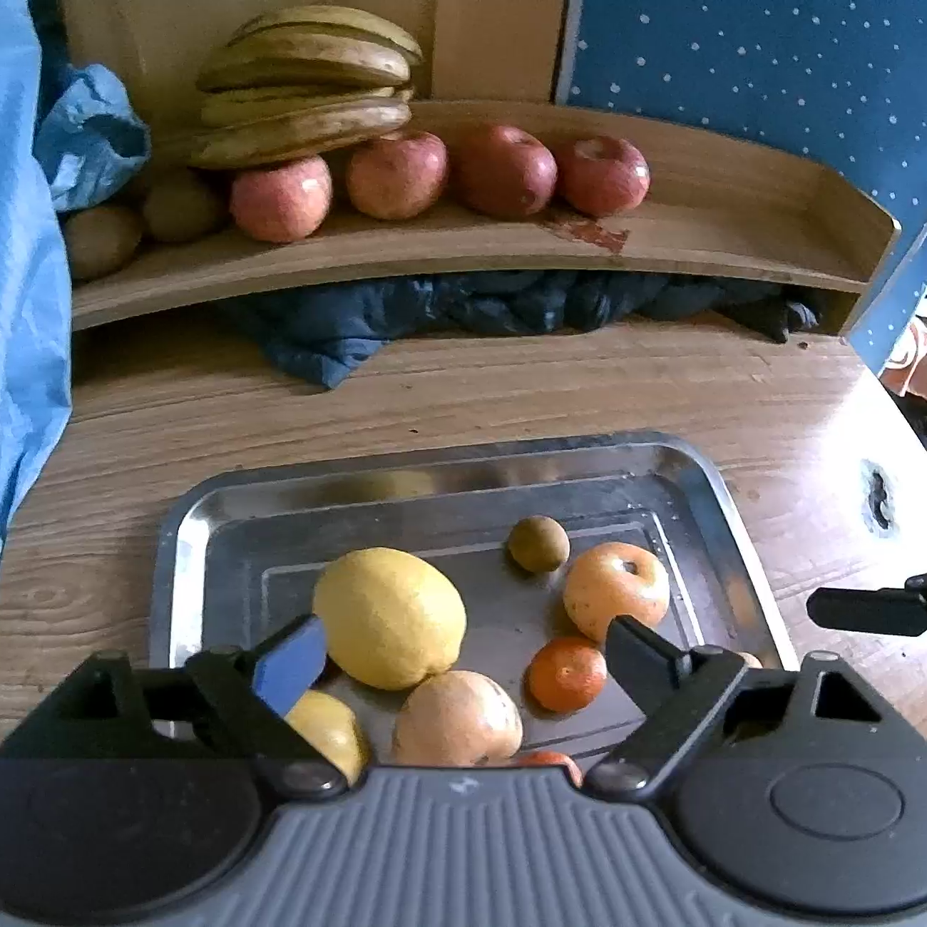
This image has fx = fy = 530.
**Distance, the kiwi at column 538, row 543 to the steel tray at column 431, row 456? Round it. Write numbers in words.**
Seven centimetres.

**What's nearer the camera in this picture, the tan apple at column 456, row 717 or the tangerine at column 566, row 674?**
The tan apple.

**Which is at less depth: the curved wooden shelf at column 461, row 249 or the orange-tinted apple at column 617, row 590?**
The orange-tinted apple.

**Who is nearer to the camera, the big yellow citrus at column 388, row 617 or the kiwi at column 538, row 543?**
The big yellow citrus.

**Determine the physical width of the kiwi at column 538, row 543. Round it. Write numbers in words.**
Three centimetres.

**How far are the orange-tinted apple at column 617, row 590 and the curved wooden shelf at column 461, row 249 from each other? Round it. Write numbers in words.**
Twenty-two centimetres.

